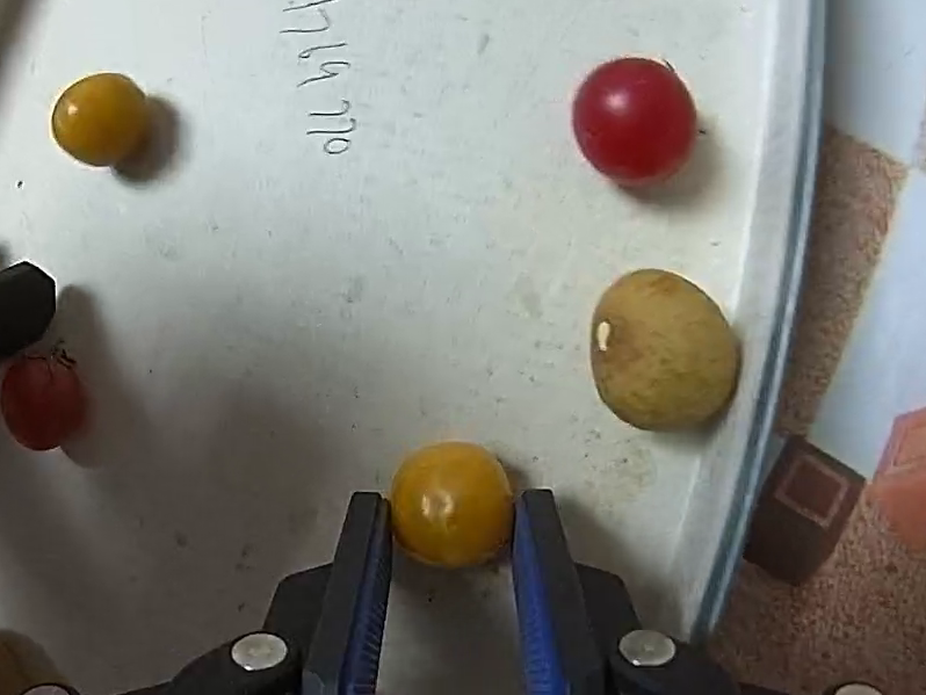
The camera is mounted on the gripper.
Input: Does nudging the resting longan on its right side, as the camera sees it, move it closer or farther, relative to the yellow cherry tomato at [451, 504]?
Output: closer
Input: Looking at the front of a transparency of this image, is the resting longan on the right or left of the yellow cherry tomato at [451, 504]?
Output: right
